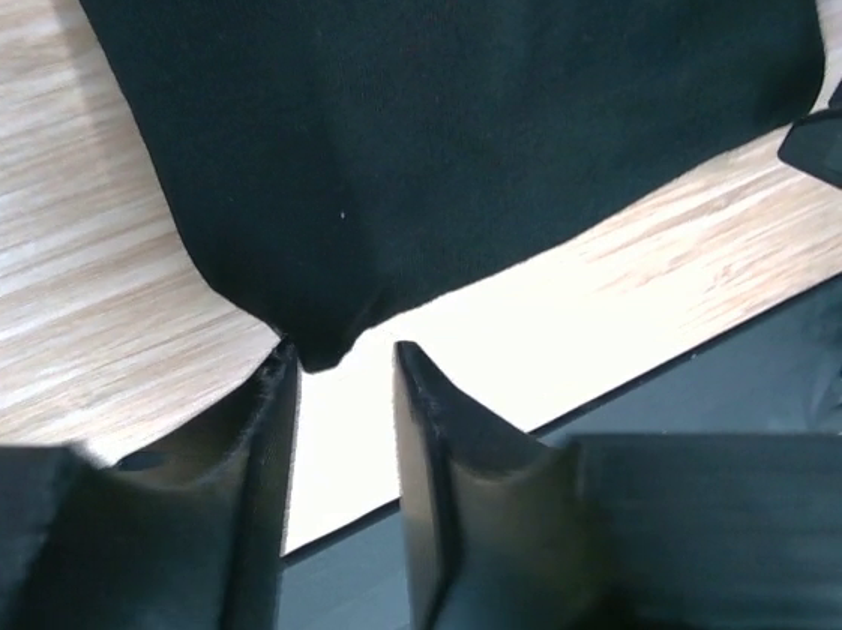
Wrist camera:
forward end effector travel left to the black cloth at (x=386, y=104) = 5 centimetres.
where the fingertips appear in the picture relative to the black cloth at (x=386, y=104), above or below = Below.
